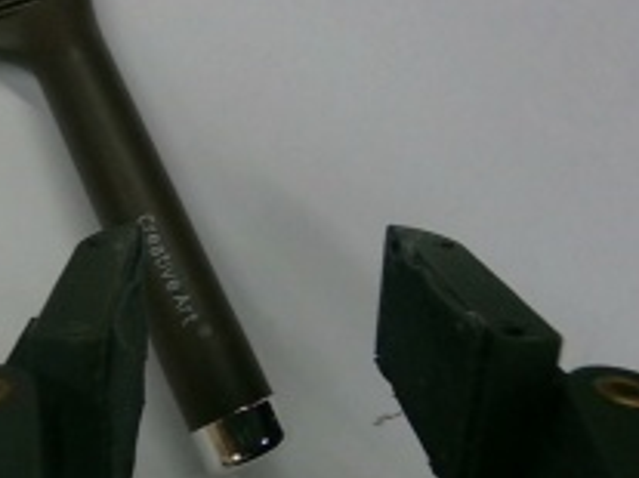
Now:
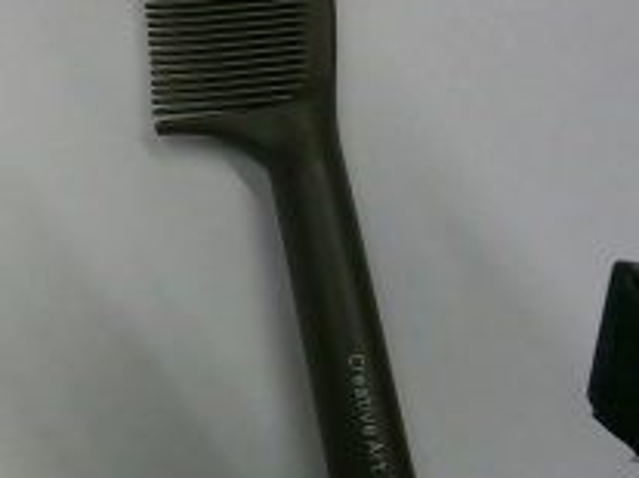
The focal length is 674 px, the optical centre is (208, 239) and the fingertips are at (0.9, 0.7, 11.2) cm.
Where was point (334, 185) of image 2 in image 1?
[96, 66]
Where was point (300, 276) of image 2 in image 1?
[81, 160]
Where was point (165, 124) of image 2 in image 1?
out of view
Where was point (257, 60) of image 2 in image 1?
out of view
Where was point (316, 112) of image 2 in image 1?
[65, 4]
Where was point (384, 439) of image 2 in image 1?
[190, 290]
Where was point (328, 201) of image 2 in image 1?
[89, 79]
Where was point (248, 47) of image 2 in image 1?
out of view
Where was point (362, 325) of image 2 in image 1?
[147, 186]
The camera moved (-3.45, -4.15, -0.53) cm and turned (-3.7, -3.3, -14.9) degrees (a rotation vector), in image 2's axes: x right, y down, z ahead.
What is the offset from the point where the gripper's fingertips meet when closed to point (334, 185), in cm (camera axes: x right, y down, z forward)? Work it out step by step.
Same point in image 1: (96, 66)
Lens distortion: small
Without the rotation = (96, 66) rotated by (3.7, 3.3, 14.9) degrees = (188, 2)
Disparity in y = 2 − 185 = -183 px
Pixels from centre = 2 − 239 = -237 px
Depth = (focal length × move down − pixels from centre × move ahead) ÷ disparity = (674 × (-4.15) − (-237) × (-0.53)) ÷ (-183) = (-2797.1 − 125.61) ÷ (-183) = -2922.71 ÷ (-183) = 16.0 cm
Right of the camera = (x − centre x) × depth ÷ focal length = (334 − 208) × 16.0 ÷ 674 = 3.0 cm
Down from the camera = (y − centre y) × depth ÷ focal length = (185 − 239) × 16.0 ÷ 674 = -1.3 cm
From the fingertips = (right, down, depth) − fingertips = (3.0, -1.3, 16.0) − (0.9, 0.7, 11.2) = (2.1, -2.0, 4.8) cm
Would closing now pinch that exact spot? no
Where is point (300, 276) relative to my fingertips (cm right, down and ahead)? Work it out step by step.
Same point in image 1: (81, 160)
Lens distortion: small
Without the rotation = (81, 160) rotated by (3.7, 3.3, 14.9) degrees = (149, 92)
Disparity in y = 92 − 276 = -184 px
Pixels from centre = 92 − 239 = -147 px
Depth = (focal length × move down − pixels from centre × move ahead) ÷ disparity = (674 × (-4.15) − (-147) × (-0.53)) ÷ (-184) = (-2797.1 − 77.91) ÷ (-184) = -2875.01 ÷ (-184) = 15.6 cm
Right of the camera = (x − centre x) × depth ÷ focal length = (300 − 208) × 15.6 ÷ 674 = 2.1 cm
Down from the camera = (y − centre y) × depth ÷ focal length = (276 − 239) × 15.6 ÷ 674 = 0.9 cm
From the fingertips = (right, down, depth) − fingertips = (2.1, 0.9, 15.6) − (0.9, 0.7, 11.2) = (1.2, 0.2, 4.4) cm
Would closing now pinch that exact spot? no
